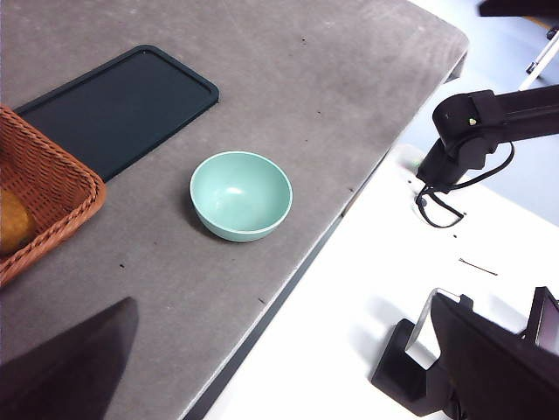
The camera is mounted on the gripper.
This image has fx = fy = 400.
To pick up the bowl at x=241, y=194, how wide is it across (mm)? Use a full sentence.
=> The bowl at x=241, y=194 has a width of 121 millimetres.
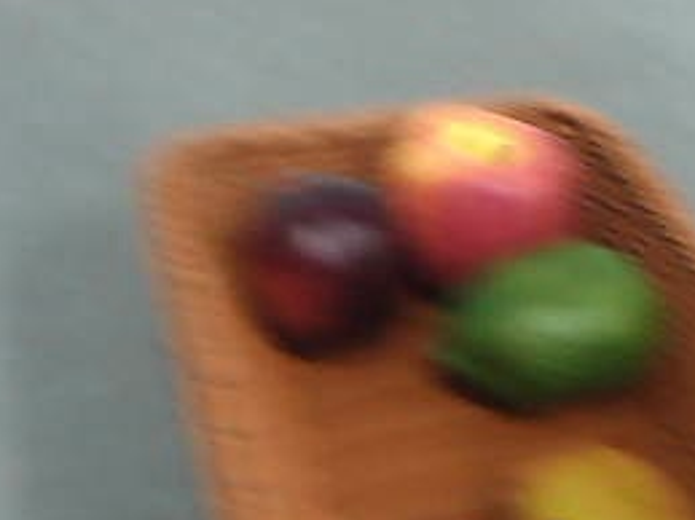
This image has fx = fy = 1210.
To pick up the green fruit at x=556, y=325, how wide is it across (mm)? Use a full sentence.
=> The green fruit at x=556, y=325 has a width of 52 millimetres.
